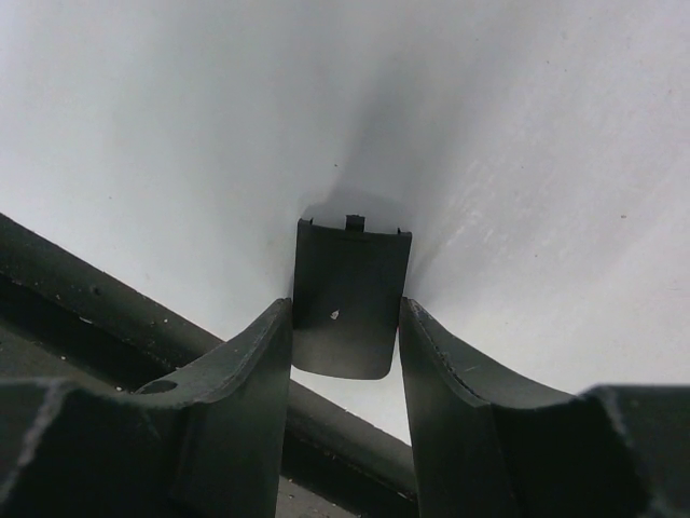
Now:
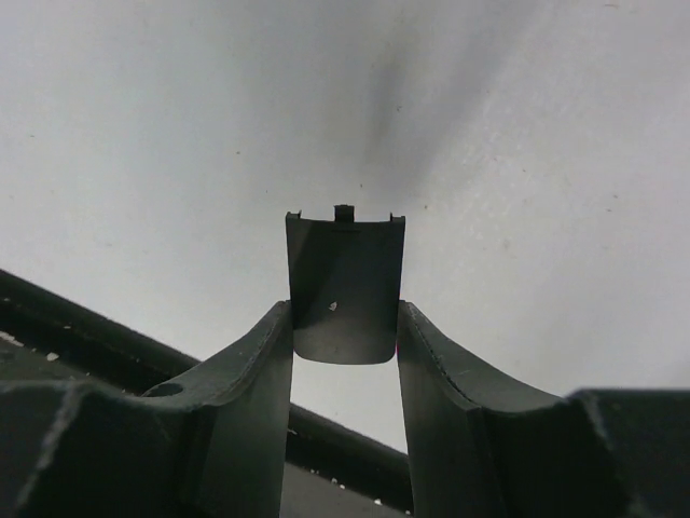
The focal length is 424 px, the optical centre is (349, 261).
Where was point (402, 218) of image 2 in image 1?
moved
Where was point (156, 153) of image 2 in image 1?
[509, 205]
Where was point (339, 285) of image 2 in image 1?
moved
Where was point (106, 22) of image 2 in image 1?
[506, 28]
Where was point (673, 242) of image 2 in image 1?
out of view
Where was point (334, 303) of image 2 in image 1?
moved
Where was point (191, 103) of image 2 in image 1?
[584, 145]
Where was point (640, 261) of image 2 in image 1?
out of view
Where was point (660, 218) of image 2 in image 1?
out of view
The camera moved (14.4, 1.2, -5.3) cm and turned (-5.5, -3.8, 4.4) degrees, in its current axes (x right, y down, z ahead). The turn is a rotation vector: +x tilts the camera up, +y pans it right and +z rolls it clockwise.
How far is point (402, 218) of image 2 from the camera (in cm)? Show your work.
Match in image 1: it moved, so can't triangulate
Estimated depth: about 13.5 cm
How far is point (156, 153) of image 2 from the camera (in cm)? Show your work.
Match in image 1: (509, 205)
Lens distortion: small
With the camera's turn undone = (509, 205) rotated by (5.5, 3.8, -4.4) degrees = (539, 147)
Disparity in x = 539 - 156 = 383 px
Pixels from centre = 539 - 349 = 190 px
Depth = (focal length * move right - pixels from centre * move ahead) / disparity = (424 * 14.4 - 190 * (-5.3)) / 383 = (6105.6 - (-1007)) / 383 = 7112.6 / 383 = 18.6 cm
